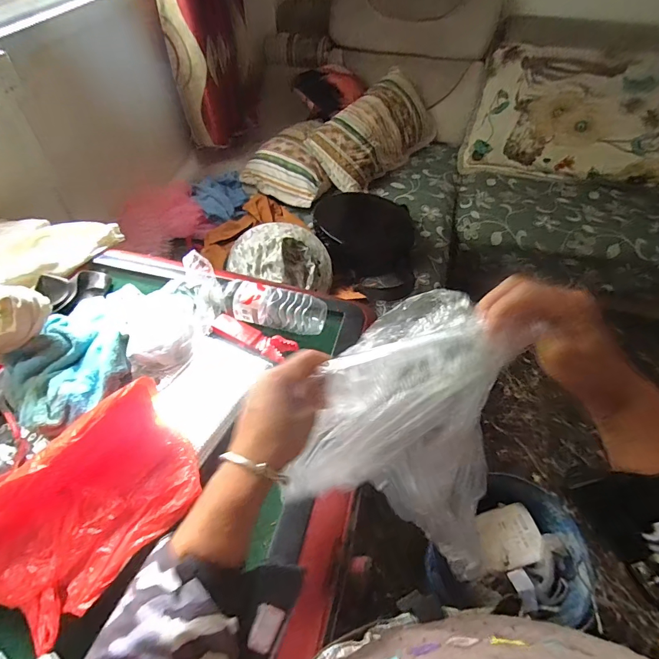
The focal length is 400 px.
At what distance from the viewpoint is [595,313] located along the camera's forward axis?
0.293m

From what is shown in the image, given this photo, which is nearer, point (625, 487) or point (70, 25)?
point (625, 487)

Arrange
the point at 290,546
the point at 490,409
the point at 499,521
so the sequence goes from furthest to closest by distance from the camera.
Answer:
the point at 490,409 > the point at 499,521 > the point at 290,546

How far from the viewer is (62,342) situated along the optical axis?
585 millimetres

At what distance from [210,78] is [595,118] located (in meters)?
1.526

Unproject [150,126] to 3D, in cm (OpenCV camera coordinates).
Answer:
(-59.6, -67.4, 132.3)

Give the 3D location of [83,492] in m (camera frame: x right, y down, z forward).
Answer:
(-0.290, 0.192, 0.469)

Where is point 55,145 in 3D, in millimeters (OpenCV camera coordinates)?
(-804, -538, 1168)

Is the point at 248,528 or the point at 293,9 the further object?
the point at 293,9

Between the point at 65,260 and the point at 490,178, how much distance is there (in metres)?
1.647

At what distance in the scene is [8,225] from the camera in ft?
2.711

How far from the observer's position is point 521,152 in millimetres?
1713

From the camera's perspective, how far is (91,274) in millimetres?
763

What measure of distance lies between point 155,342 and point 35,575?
12.34 inches

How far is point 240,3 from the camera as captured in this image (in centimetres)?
128.8

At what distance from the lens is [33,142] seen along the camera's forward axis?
1120 millimetres

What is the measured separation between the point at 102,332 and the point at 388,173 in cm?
136.6

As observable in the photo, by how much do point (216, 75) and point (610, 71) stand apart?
1623 millimetres

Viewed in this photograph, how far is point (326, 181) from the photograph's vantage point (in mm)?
1564

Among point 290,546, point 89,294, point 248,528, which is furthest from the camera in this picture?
point 89,294

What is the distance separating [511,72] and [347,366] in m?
1.839

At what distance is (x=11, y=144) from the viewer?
107.8 cm

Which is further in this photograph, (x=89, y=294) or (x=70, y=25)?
(x=70, y=25)
